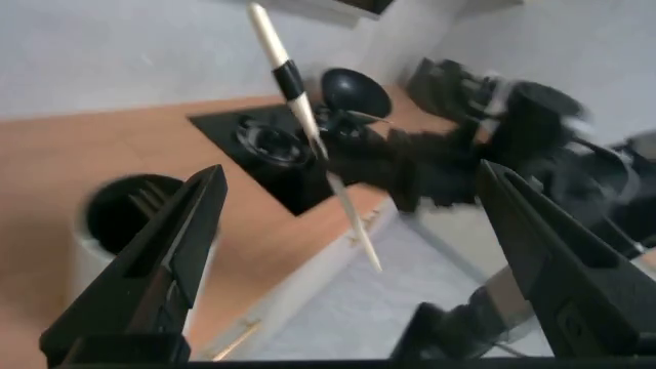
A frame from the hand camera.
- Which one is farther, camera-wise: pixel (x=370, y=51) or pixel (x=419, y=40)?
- pixel (x=419, y=40)
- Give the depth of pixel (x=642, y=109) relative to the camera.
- approx. 1.61 metres
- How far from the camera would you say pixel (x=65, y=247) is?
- approx. 0.47 metres
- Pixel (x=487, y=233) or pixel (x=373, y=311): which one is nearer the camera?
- pixel (x=373, y=311)
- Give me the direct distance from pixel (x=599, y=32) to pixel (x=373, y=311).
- approx. 1.80 metres
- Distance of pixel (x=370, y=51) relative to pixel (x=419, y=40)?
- approx. 0.44 metres
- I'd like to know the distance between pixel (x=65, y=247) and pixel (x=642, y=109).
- approx. 2.30 metres
